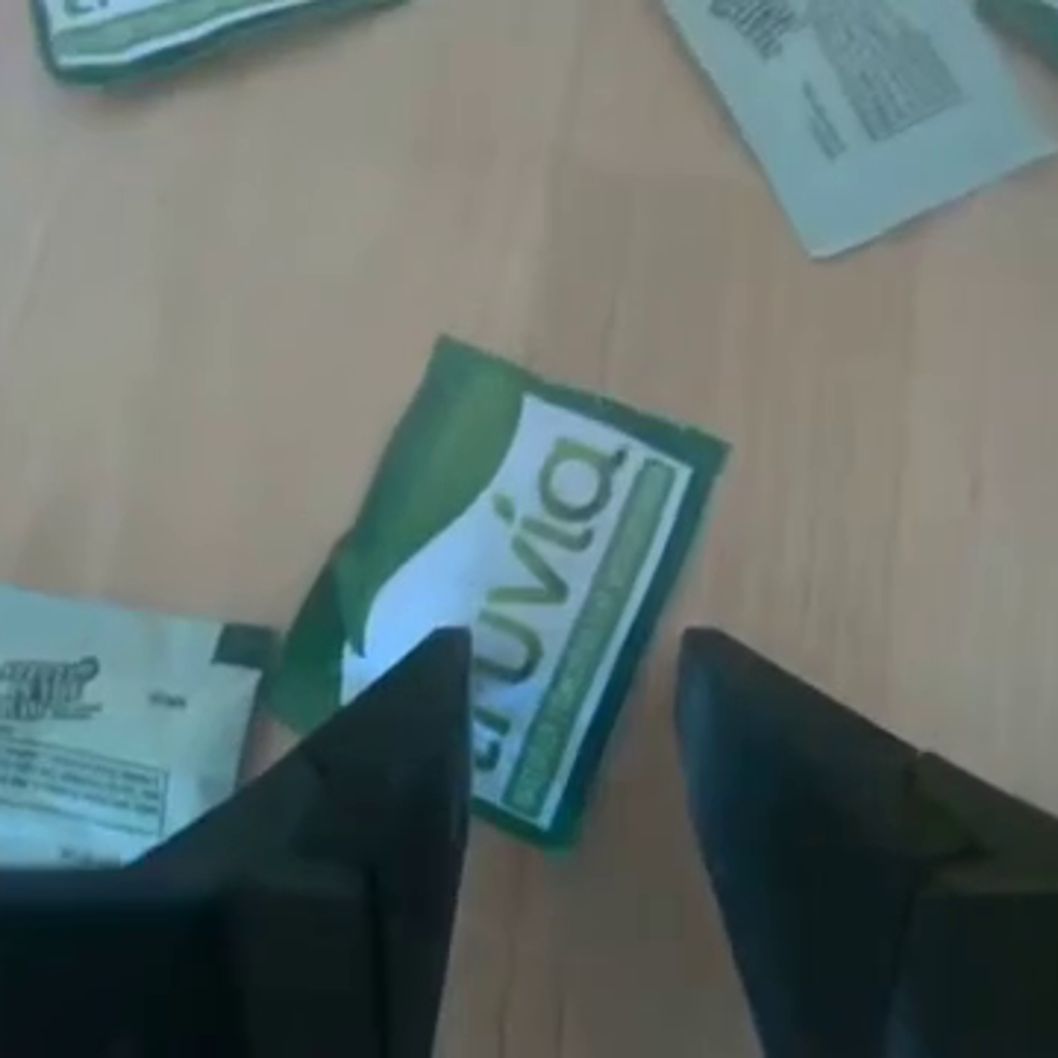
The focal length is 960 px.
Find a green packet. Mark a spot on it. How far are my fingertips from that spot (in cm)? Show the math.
Where the fingertips would meet: at (590, 690), depth ≈ 10.9 cm
Green packet: at (495, 589), depth ≈ 11.4 cm
Ahead = object depth − fingertip depth = 11.4 − 10.9 = 0.5 cm
Right of the fingertips ≈ -1.1 cm
Down from the fingertips ≈ -1.1 cm
Distance = √(ahead² + right² + down²) = √(0.5² + (-1.1)² + (-1.1)²) = 1.6 cm
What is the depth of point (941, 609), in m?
0.108
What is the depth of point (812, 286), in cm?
11.9
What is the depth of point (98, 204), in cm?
13.3
